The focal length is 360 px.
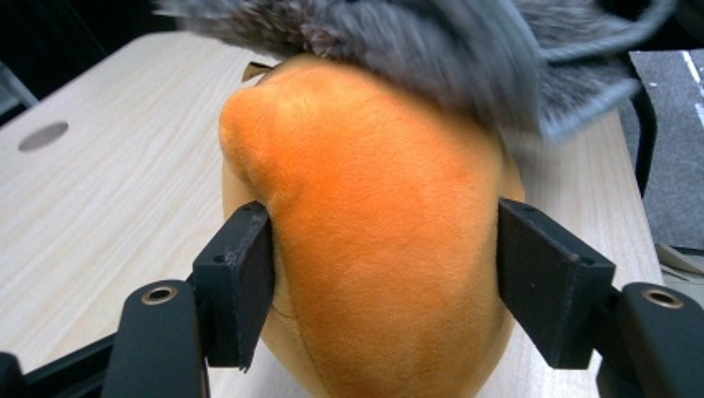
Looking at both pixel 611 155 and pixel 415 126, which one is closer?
pixel 415 126

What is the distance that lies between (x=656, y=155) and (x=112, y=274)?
4.346ft

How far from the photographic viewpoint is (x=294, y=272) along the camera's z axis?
0.081 metres

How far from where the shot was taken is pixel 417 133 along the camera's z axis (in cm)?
8.3

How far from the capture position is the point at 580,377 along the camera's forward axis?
142 millimetres

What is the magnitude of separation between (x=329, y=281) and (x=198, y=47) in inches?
19.34

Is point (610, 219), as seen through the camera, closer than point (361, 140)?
No

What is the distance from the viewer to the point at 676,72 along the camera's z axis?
1265 mm

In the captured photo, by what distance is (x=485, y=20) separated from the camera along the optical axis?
9.5cm

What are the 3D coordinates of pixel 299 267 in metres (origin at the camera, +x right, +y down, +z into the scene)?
(-0.012, 0.015, 0.080)

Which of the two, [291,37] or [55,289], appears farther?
[55,289]

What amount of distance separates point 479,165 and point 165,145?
306mm

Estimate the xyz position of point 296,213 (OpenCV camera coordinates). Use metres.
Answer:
(-0.012, 0.003, 0.081)

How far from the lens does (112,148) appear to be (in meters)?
0.332

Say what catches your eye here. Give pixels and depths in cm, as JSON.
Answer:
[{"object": "table", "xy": [108, 191], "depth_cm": 28.7}, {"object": "orange plush", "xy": [374, 249], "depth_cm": 7.8}]

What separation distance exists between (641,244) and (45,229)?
1.257 ft

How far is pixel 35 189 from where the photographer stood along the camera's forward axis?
0.308 meters

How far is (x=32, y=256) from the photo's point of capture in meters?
0.250
